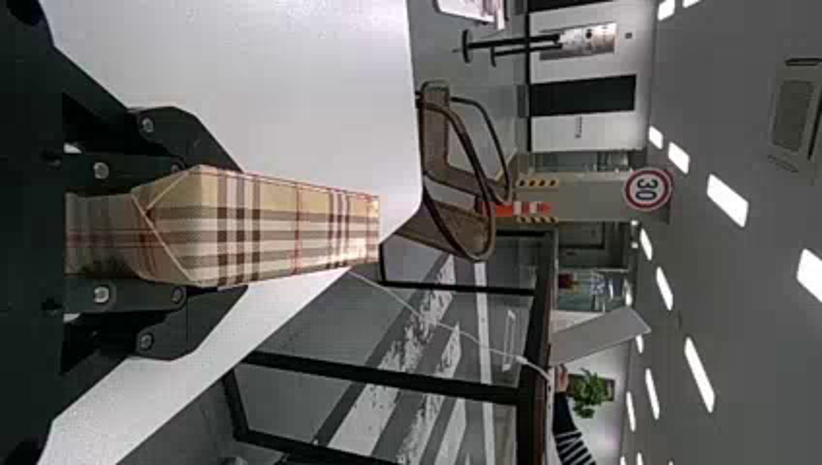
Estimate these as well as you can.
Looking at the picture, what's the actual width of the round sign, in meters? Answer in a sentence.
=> The round sign has a width of 0.45 metres.
